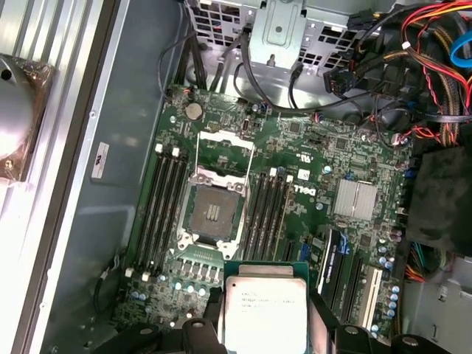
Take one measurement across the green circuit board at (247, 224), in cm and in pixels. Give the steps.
Physical size ~ 30.8 cm
Endpoints: (139, 202), (394, 254)
Size in pixels = sqrt((394 - 139)**2 + (254 - 202)**2) = 260 px
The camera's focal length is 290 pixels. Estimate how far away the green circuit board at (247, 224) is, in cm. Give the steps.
Distance from the camera = focal length * physical size / size in pixels = 290 * 30.8 / 260 = 34.4 cm
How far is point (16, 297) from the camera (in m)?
0.367
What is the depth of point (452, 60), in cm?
24.4
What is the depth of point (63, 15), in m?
0.384
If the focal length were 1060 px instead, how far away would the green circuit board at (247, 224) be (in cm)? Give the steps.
Distance from the camera = focal length * physical size / size in pixels = 1060 * 30.8 / 260 = 125.6 cm
